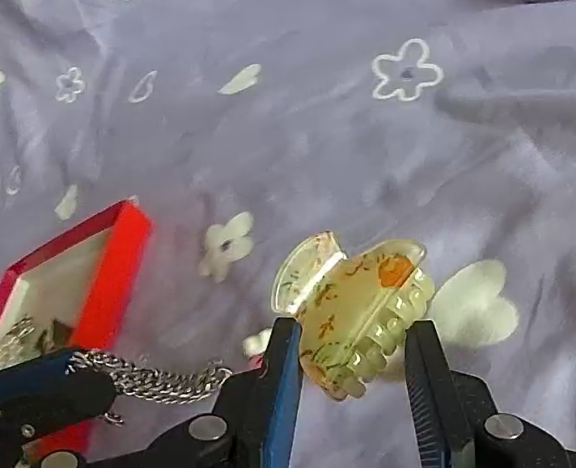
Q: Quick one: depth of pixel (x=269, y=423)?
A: about 8.3 cm
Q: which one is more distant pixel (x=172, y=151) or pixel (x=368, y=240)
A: pixel (x=172, y=151)
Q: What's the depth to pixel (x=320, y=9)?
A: about 37.1 cm
